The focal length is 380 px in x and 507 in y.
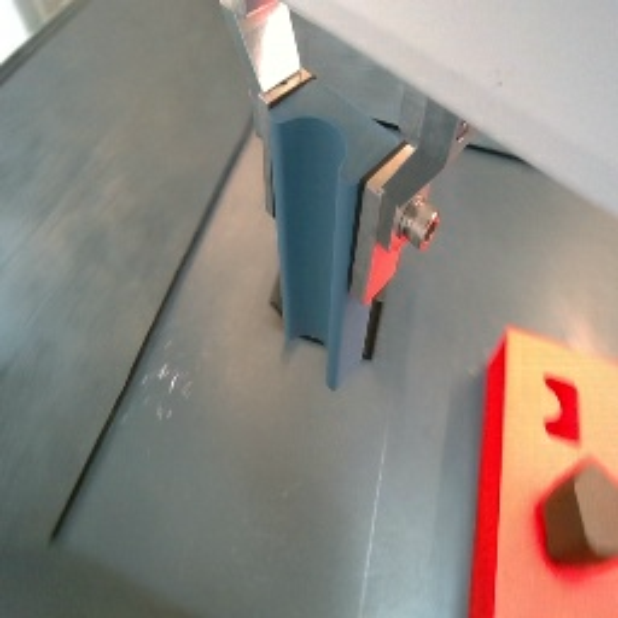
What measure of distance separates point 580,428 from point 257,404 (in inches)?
10.61

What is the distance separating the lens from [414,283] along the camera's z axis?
0.420 metres

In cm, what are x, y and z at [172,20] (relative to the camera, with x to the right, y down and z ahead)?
(-16.6, -28.1, 48.1)

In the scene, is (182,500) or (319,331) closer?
(319,331)

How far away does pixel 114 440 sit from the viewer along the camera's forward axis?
34.9 centimetres

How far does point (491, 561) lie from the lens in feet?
0.863

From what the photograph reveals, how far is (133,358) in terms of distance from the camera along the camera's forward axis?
14.72 inches

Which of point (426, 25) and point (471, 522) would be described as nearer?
point (426, 25)

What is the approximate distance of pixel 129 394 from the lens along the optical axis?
0.368 meters

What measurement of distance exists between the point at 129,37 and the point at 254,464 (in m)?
0.386

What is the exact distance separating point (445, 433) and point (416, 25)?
31.8 cm

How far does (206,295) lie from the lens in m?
0.418

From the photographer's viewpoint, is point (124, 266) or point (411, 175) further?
point (124, 266)

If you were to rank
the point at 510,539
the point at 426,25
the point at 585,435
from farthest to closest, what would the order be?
the point at 585,435
the point at 510,539
the point at 426,25

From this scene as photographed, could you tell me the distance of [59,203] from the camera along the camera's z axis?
35.2 cm

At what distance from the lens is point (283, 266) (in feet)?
0.550

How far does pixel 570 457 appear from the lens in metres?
0.283

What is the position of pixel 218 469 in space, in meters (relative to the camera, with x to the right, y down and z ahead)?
(-0.074, 0.106, 0.336)

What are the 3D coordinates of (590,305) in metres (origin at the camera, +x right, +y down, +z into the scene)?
(0.310, -0.005, 0.402)

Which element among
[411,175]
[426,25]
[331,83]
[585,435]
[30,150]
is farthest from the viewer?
[331,83]

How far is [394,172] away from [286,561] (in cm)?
26.9

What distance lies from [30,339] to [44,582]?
0.476 feet

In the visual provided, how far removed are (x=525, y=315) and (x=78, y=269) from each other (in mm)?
450
